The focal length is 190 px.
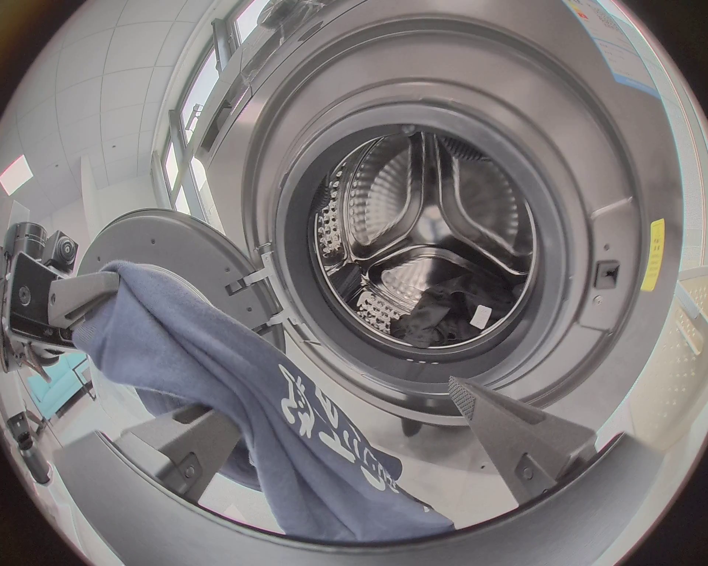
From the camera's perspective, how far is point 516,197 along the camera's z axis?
290 millimetres

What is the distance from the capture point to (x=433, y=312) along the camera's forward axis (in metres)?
0.283

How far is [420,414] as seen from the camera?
0.248 m

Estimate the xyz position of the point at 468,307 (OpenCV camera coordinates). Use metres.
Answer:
(0.164, 0.037, 0.253)

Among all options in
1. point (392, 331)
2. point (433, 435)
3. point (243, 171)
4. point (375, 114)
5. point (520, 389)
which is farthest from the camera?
point (392, 331)

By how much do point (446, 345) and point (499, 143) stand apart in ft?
0.856

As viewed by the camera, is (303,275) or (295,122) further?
(303,275)

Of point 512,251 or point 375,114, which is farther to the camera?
point 512,251

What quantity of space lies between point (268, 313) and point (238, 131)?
0.261m

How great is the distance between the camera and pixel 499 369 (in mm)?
153

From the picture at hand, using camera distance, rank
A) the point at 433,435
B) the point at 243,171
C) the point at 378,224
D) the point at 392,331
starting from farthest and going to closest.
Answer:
1. the point at 378,224
2. the point at 392,331
3. the point at 433,435
4. the point at 243,171

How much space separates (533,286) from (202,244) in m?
0.405

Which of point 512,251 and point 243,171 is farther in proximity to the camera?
point 512,251

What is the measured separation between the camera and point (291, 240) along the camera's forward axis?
246 millimetres

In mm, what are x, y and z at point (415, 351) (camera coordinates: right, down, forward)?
(95, 109, 284)

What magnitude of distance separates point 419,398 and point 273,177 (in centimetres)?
34.9

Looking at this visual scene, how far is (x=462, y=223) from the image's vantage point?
35.3 centimetres

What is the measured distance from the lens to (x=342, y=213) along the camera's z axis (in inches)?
20.11

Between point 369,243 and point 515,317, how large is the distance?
397 millimetres

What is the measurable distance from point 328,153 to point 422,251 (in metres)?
0.336

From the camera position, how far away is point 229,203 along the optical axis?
10.44 inches

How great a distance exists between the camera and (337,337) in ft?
0.964

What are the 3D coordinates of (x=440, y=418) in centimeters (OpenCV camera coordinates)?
(12.3, 19.8, 22.7)
